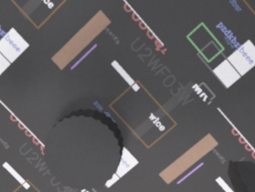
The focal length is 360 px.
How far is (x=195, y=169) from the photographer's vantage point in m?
0.14

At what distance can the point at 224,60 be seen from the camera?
0.13 meters

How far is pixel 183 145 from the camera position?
139mm

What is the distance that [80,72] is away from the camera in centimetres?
13.7

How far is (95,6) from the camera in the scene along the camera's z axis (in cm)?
13.3

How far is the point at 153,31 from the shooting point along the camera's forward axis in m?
0.13
